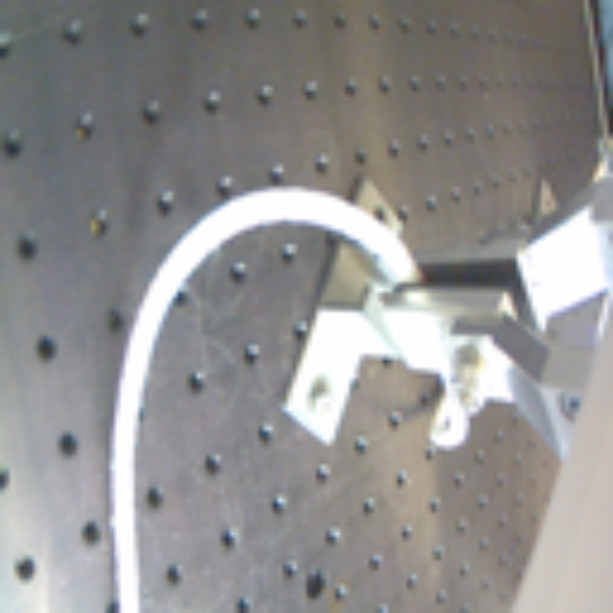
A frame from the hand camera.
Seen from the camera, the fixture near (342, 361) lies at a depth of 217 millimeters.
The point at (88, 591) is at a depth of 150 millimeters.
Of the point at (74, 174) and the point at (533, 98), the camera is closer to the point at (74, 174).
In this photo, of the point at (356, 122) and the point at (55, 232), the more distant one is the point at (356, 122).
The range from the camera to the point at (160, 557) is 167 millimeters.
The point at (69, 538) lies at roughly 147 millimeters from the camera.
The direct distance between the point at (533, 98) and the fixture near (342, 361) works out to 247 millimeters.
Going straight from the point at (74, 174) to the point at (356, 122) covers 129 millimeters.
